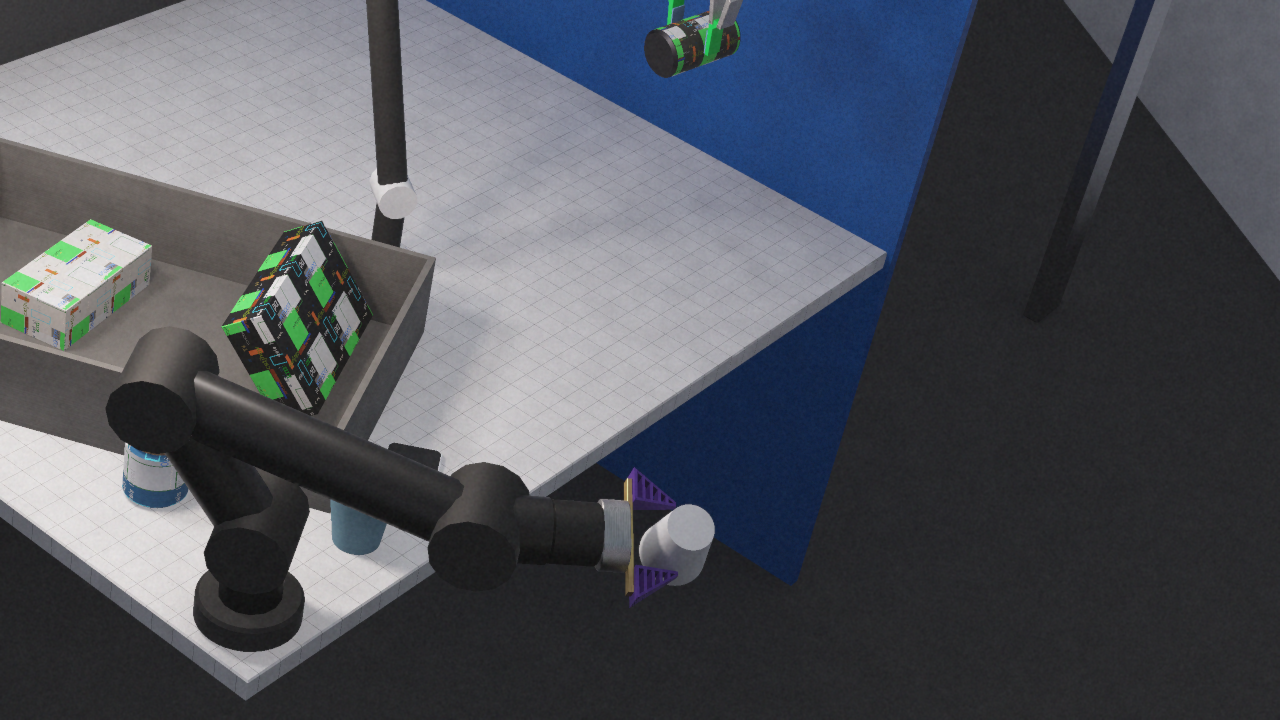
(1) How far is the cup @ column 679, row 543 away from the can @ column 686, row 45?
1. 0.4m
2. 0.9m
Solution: 2
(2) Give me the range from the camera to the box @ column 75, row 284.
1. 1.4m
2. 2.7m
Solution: 2
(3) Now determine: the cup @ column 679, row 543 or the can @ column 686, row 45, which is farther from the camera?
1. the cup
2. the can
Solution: 2
